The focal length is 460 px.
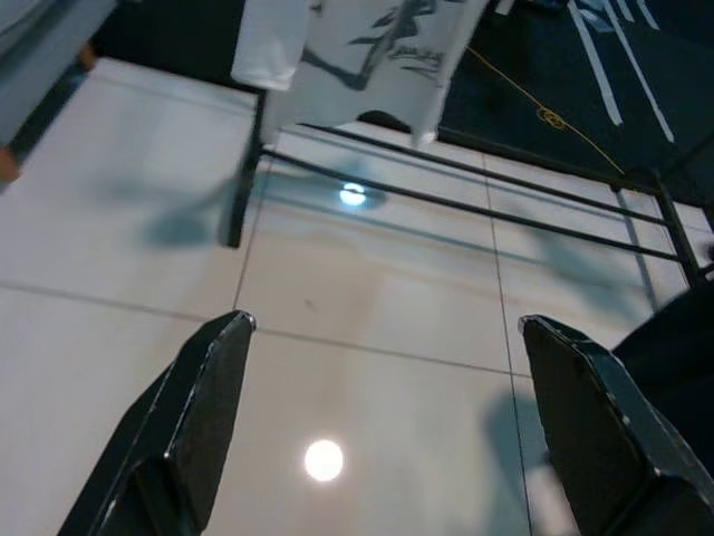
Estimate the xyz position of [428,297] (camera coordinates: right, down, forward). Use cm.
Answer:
(13.1, 6.0, 86.3)

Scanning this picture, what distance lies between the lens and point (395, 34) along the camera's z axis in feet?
2.089

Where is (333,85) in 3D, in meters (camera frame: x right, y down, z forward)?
(-0.040, -0.270, 0.676)

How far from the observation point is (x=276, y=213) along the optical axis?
0.901 metres

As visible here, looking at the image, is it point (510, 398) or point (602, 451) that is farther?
point (510, 398)

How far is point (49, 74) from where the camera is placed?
0.799 meters

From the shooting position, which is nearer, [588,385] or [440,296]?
[588,385]

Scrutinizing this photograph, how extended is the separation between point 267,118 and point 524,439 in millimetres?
672

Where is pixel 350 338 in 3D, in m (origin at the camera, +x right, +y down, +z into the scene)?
(-0.016, 0.126, 0.784)

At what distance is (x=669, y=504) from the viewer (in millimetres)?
66

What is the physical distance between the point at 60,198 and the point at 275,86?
50.5 centimetres

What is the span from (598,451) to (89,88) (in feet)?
3.998

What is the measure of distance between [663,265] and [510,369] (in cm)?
55.1

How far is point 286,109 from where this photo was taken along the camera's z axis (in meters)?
0.700

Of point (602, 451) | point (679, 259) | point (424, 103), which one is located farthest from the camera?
point (679, 259)

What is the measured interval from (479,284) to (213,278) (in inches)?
19.95

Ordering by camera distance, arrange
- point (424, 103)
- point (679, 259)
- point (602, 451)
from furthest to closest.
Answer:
point (679, 259), point (424, 103), point (602, 451)

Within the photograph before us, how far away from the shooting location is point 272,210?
0.906 metres

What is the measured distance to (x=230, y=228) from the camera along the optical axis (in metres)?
0.846

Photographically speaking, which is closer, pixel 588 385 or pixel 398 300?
pixel 588 385

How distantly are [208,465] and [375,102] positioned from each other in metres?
0.722

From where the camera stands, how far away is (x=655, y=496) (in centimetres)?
6.6

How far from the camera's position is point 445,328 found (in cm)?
83.4
